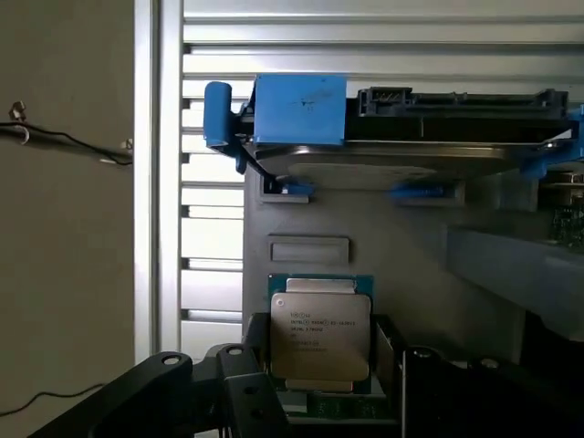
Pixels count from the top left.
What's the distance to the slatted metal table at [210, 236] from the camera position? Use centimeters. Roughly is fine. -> 26cm
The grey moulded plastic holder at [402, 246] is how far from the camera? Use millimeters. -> 249mm
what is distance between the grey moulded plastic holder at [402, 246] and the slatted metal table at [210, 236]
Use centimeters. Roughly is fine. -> 14cm
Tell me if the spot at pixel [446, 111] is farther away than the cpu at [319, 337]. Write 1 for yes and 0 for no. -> 0
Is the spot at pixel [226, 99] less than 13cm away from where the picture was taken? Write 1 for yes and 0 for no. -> 1
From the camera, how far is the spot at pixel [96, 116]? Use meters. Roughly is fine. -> 1.09m
